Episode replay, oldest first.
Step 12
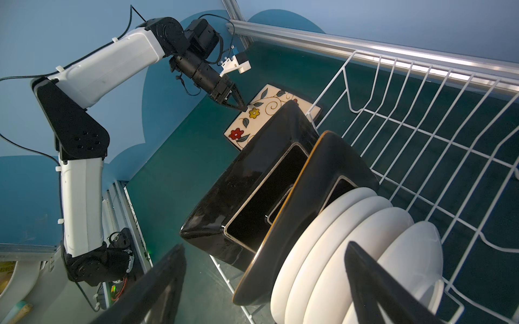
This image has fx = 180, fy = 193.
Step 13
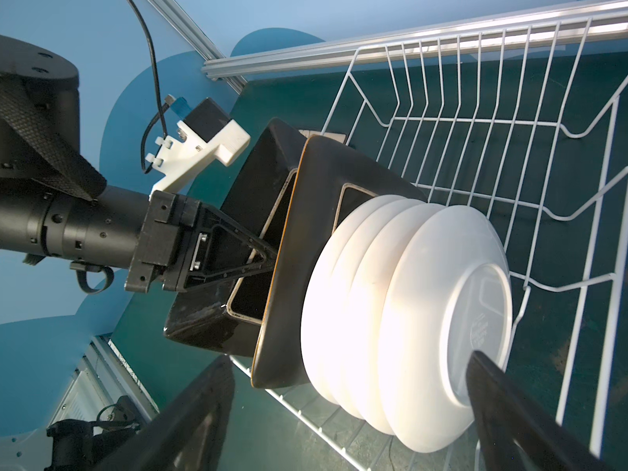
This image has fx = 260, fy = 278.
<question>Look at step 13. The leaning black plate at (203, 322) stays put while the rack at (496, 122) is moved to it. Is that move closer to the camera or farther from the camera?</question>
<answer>closer</answer>
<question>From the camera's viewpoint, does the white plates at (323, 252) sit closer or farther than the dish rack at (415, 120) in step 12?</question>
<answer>closer</answer>
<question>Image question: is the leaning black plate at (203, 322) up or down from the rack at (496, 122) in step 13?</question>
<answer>down</answer>
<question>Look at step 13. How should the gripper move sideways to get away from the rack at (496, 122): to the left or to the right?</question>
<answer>left</answer>
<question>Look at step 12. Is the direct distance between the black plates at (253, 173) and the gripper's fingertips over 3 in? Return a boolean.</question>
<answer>true</answer>
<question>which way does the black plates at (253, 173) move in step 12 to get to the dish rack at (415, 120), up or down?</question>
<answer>up</answer>
